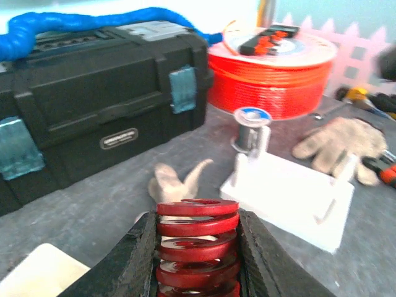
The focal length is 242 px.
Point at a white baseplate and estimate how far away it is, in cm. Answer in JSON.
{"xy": [291, 195], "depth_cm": 34.4}
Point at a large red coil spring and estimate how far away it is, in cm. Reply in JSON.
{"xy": [198, 244], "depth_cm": 8.2}
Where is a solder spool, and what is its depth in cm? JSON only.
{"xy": [250, 127], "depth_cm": 41.6}
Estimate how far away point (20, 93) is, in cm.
26.9
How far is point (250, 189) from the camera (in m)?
0.35
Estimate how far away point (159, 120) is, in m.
0.42
